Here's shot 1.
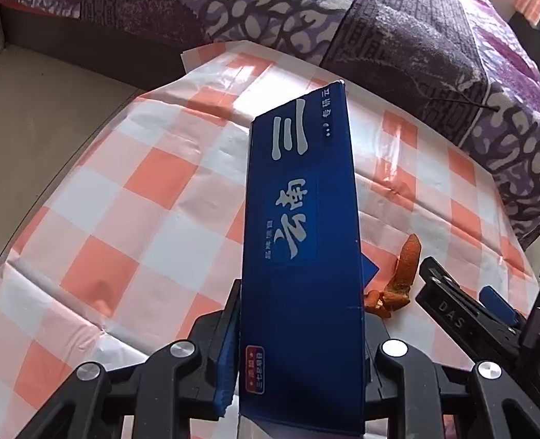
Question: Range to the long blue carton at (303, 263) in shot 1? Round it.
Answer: Roughly 0.09 meters.

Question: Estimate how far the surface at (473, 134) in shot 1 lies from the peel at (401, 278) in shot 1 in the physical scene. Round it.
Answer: Roughly 0.32 meters.

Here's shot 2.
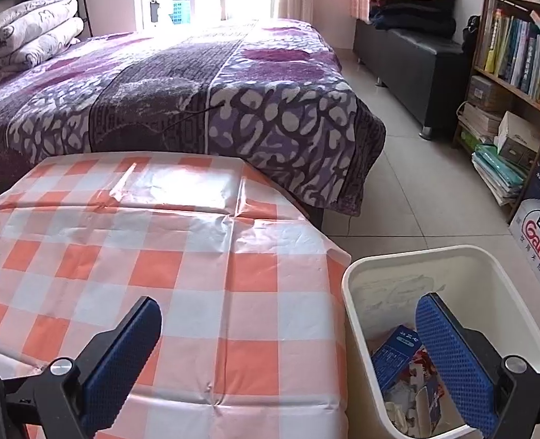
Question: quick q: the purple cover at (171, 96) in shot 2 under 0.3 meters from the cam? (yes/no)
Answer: No.

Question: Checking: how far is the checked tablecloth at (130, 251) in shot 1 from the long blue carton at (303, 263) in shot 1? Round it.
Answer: Roughly 0.21 meters.

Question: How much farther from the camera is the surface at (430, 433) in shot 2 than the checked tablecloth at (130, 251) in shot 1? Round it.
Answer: 0.11 meters.

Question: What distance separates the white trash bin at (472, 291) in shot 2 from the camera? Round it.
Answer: Roughly 0.37 meters.

